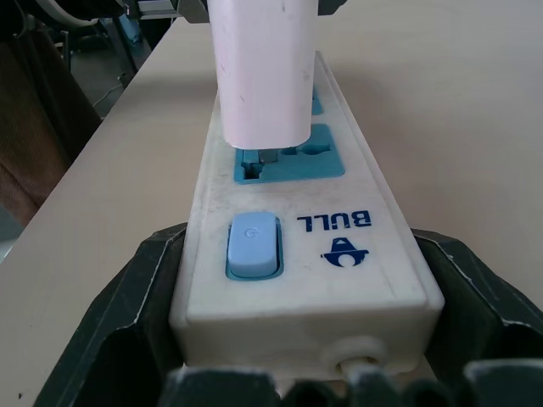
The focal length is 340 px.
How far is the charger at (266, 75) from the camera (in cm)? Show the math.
Actual span ~ 2.2 cm
Edge pixels: (216, 75), (313, 75)
Apparent span = 313 - 216 = 97 px
Distance = focal length * actual span / apparent span = 340 * 2.2 / 97 = 7.7 cm
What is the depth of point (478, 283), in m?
0.063
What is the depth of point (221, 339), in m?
0.066
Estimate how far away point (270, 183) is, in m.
0.092
